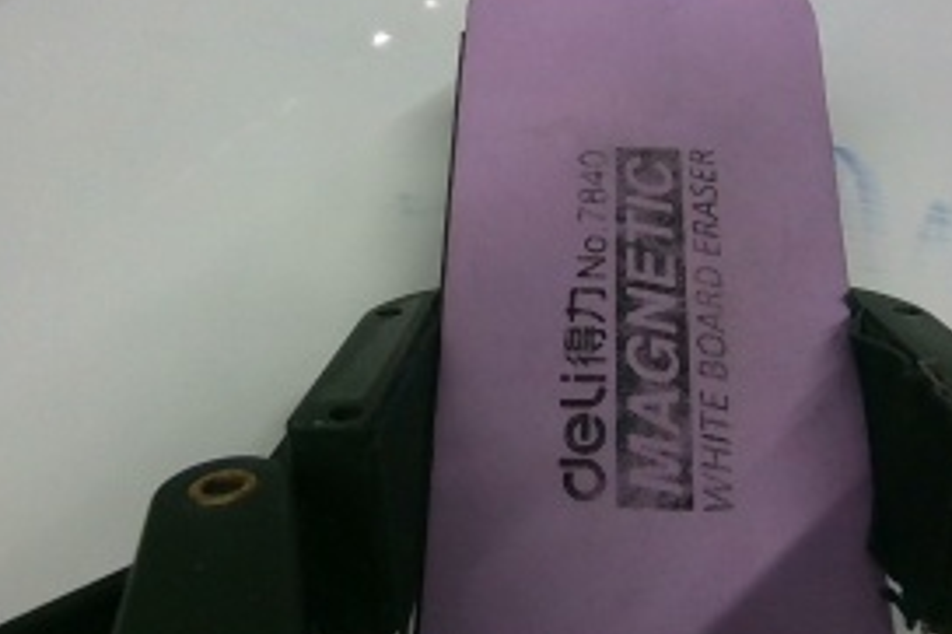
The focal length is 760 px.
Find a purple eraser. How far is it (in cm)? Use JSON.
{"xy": [656, 611], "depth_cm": 7.4}
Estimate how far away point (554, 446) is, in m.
0.080
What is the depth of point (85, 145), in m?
0.142
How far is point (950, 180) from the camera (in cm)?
13.0
